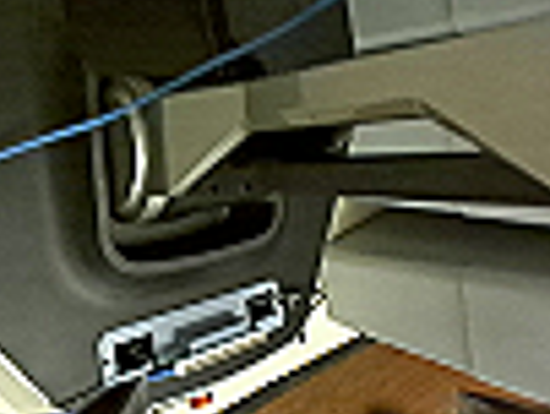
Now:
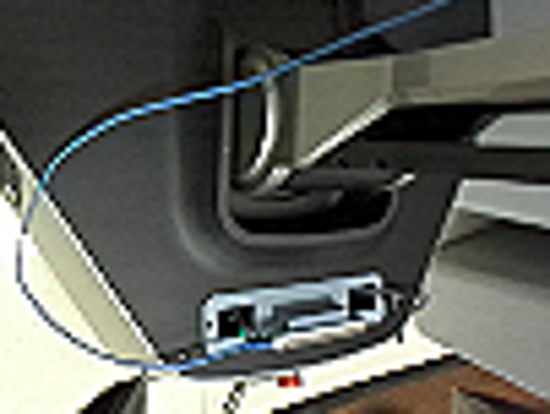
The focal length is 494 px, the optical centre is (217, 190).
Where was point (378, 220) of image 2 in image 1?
[264, 231]
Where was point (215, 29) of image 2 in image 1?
[74, 62]
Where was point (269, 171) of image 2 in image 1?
[145, 202]
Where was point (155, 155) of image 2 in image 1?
[25, 197]
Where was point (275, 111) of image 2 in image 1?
[143, 142]
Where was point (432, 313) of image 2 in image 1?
[338, 298]
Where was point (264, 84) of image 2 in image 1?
[128, 116]
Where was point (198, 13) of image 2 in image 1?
[56, 46]
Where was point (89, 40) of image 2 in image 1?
out of view
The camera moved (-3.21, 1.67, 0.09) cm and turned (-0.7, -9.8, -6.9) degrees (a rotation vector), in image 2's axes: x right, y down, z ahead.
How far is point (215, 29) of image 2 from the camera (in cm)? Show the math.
In image 1: (74, 62)
Lens distortion: small
With the camera's turn undone = (74, 62) rotated by (0.7, 9.8, 6.9) degrees = (178, 49)
Parallax in x = 178 - 215 = -37 px
Pixels from centre = 178 - 217 = -39 px
Depth = (focal length * move right - pixels from centre * move ahead) / parallax = (494 * (-3.21) - (-39) * 0.09) / (-37) = (-1585.74 - (-3.51)) / (-37) = -1582.23 / (-37) = 42.8 cm
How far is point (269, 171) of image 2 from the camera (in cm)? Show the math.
In image 1: (145, 202)
Lens distortion: small
With the camera's turn undone = (145, 202) rotated by (0.7, 9.8, 6.9) degrees = (229, 192)
Parallax in x = 229 - 269 = -40 px
Pixels from centre = 229 - 217 = 12 px
Depth = (focal length * move right - pixels from centre * move ahead) / parallax = (494 * (-3.21) - 12 * 0.09) / (-40) = (-1585.74 - 1.08) / (-40) = -1586.82 / (-40) = 39.7 cm
